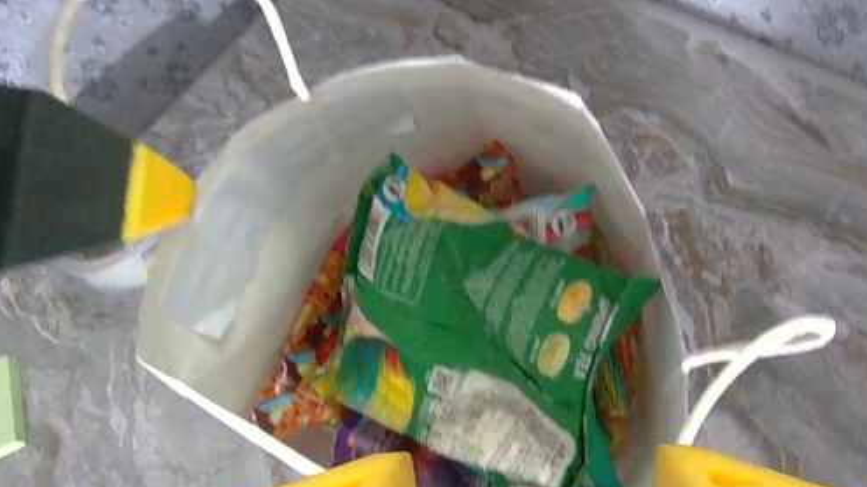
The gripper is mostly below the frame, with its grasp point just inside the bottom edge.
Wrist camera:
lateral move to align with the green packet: left by 0.5 inches
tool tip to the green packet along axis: 6.6 inches
